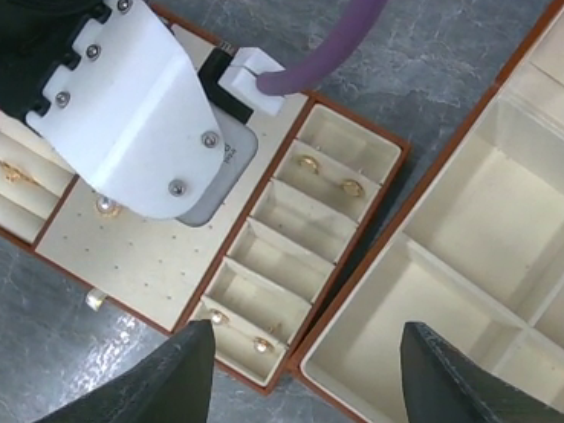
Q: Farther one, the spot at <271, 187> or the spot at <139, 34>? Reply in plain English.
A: The more distant is the spot at <271, 187>.
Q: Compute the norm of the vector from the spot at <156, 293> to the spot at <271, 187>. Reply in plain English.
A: It comes to 8.4cm.
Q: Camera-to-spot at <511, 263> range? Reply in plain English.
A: Somewhere near 32.7cm.
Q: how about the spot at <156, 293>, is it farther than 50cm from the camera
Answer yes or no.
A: no
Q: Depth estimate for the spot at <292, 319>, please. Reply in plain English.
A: Approximately 32.3cm.
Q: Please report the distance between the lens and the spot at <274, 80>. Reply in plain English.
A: Around 18.0cm.
